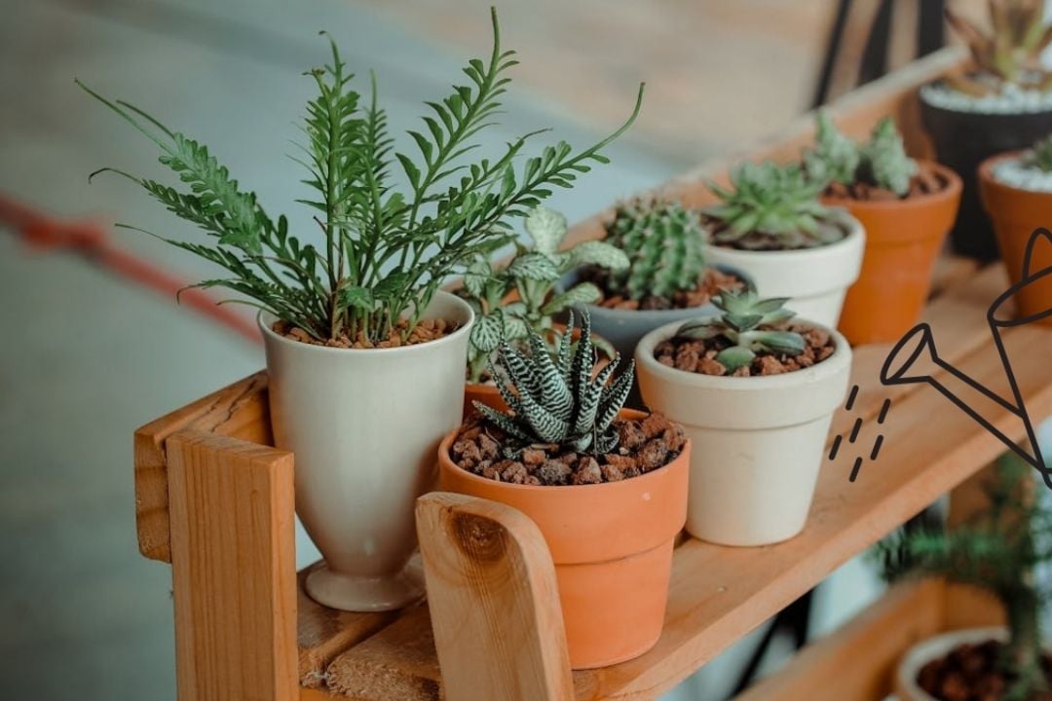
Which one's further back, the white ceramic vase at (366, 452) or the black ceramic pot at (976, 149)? The black ceramic pot, it's more distant.
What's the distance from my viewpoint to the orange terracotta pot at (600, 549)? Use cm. About 95 centimeters from the camera.
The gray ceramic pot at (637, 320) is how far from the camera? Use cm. 113 centimeters or so.
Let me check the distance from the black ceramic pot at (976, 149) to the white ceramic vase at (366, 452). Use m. It comes to 0.62 meters.
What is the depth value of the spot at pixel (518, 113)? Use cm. The depth is 190 centimeters.
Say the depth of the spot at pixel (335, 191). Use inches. Depth: 38 inches.
